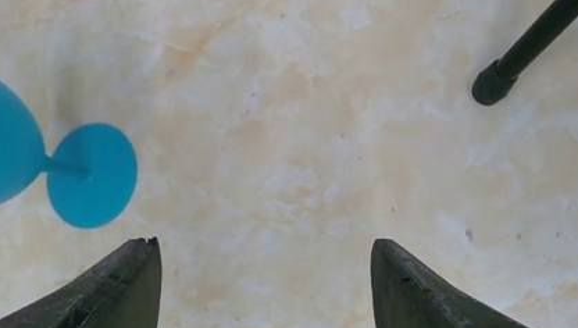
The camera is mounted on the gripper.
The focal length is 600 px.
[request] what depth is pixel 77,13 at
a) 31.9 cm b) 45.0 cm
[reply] b
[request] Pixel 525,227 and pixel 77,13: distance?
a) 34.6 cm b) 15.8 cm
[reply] a
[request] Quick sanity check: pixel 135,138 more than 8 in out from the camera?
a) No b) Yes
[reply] b
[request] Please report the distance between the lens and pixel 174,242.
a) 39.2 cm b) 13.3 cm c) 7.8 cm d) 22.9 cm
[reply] a
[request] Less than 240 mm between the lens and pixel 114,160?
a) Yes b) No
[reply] b
